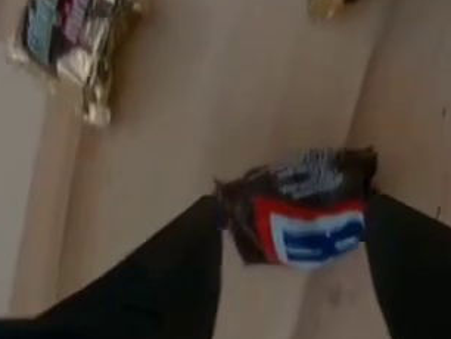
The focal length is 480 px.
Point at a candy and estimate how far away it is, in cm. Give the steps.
Location: (294, 202)
Endpoints: (232, 234), (371, 191)
Size in pixels = sqrt((371 - 232)^2 + (234 - 191)^2) = 145 px
Physical size: about 3.7 cm
Distance = focal length * physical size / size in pixels = 480 * 3.7 / 145 = 12.2 cm
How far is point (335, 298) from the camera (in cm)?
14.4
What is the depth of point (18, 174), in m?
0.154
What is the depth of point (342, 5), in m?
0.132
